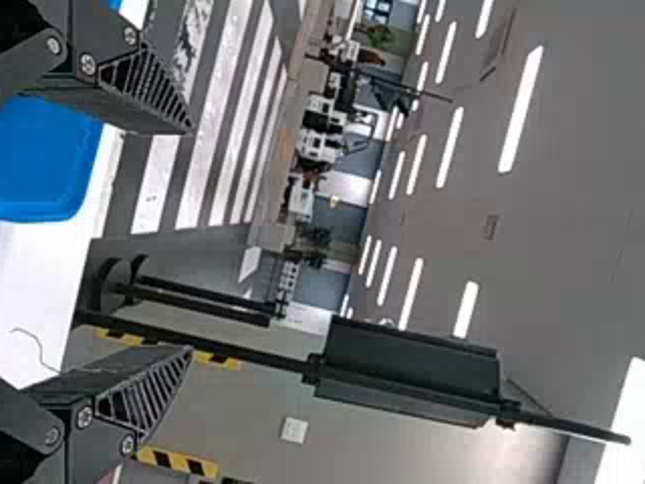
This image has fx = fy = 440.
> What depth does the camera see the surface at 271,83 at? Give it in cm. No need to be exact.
514 cm
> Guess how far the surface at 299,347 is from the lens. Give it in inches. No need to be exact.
99 in
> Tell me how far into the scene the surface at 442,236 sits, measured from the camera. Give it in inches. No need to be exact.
219 in
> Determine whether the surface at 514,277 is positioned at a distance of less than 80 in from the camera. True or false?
false
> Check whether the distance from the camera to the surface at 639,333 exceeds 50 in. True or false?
true
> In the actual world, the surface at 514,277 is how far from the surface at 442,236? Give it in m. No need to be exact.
2.16 m
